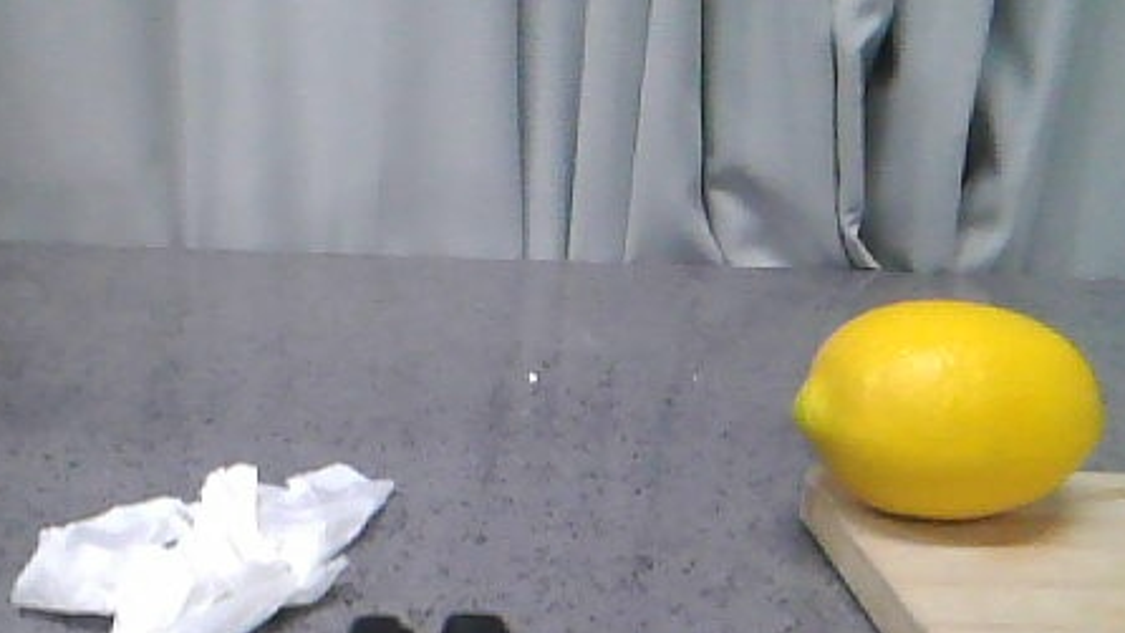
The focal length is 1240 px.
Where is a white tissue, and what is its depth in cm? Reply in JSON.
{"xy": [190, 576], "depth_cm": 31.7}
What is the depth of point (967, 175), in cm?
72.1
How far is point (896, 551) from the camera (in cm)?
35.1
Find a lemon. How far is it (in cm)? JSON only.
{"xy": [942, 407], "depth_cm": 33.9}
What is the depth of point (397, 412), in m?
0.489
